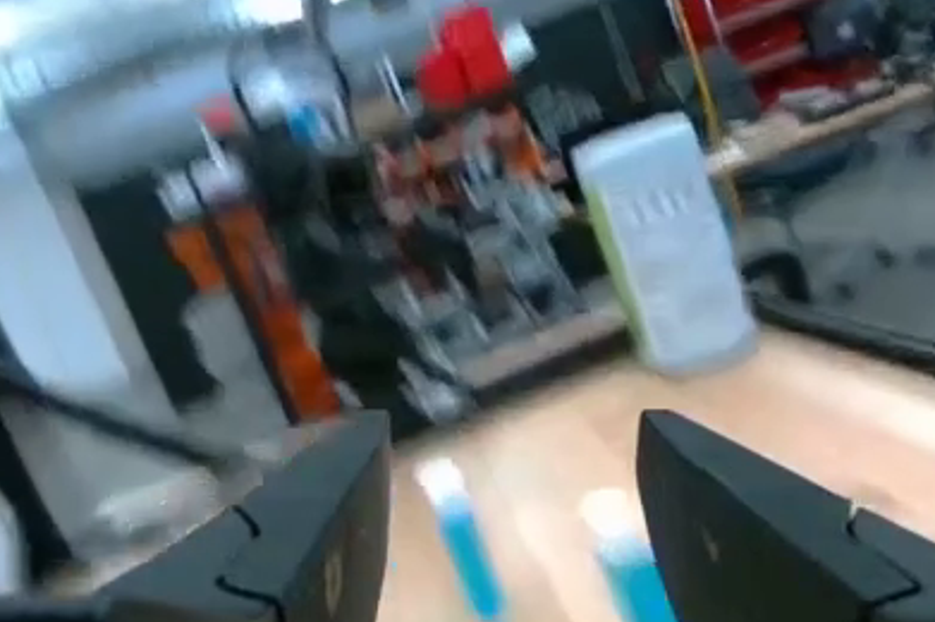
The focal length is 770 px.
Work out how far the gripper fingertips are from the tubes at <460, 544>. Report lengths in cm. 35.1
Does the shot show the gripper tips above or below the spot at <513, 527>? above
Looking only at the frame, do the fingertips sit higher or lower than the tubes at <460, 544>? higher
